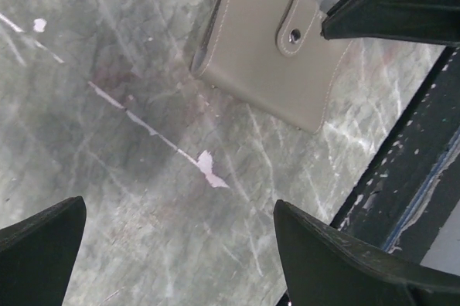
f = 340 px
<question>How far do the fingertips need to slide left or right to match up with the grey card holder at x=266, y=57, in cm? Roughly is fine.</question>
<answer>5 centimetres to the right</answer>
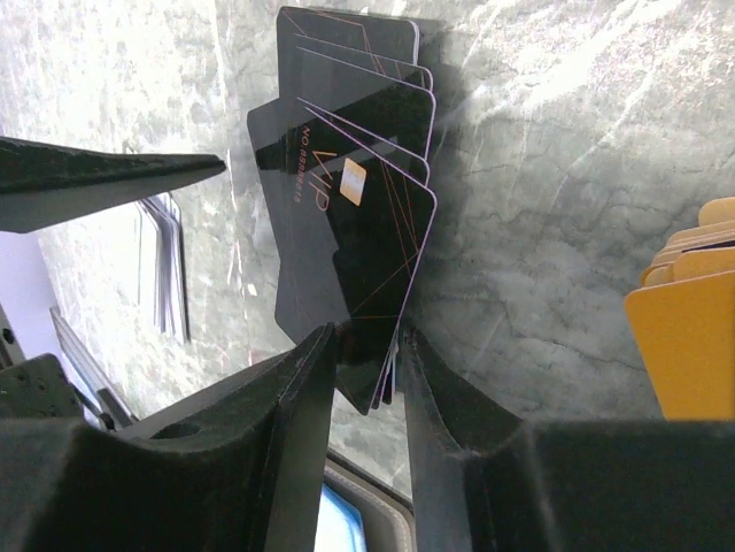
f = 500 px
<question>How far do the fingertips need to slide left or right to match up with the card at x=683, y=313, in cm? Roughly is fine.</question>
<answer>5 centimetres to the right</answer>
